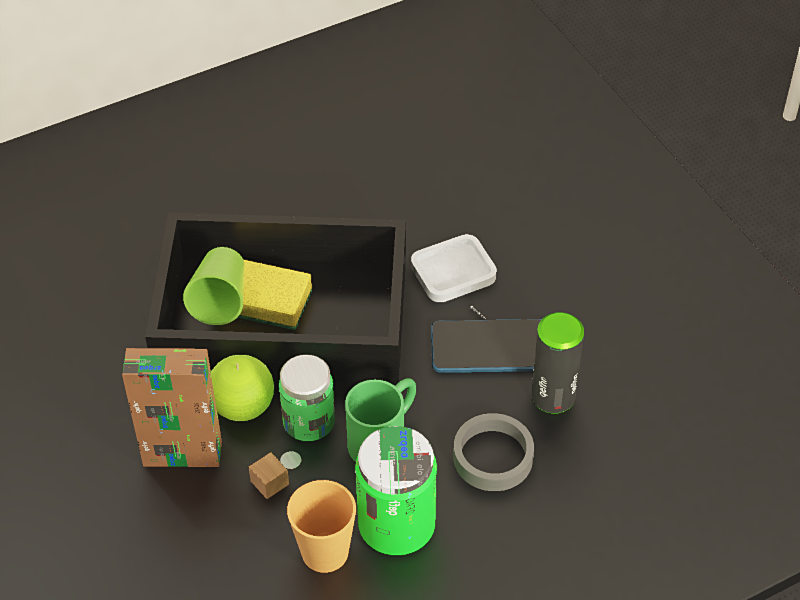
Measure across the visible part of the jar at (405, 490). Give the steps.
Real size ≈ 8.4 cm
Edge pixels: (357, 490), (435, 490)
Apparent size = 435 − 357 = 78 px
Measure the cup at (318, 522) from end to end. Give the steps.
Real size ≈ 10.1 cm
Edge pixels: (311, 568), (326, 480)
Apparent size = √((326 − 311)² + (568 − 480)²) = 89 px
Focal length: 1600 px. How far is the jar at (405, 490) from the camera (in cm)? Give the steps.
Depth = focal length × real size / apparent size = 1600 × 8.4 / 78 = 172.3 cm
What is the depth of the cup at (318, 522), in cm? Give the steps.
Depth = focal length × real size / apparent size = 1600 × 10.1 / 89 = 181.6 cm
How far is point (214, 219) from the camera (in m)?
2.016
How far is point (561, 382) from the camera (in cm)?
186.3
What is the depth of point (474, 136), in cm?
221.4
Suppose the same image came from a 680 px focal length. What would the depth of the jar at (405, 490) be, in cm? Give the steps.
Depth = focal length × real size / apparent size = 680 × 8.4 / 78 = 73.2 cm
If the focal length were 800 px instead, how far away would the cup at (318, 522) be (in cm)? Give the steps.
Depth = focal length × real size / apparent size = 800 × 10.1 / 89 = 90.8 cm
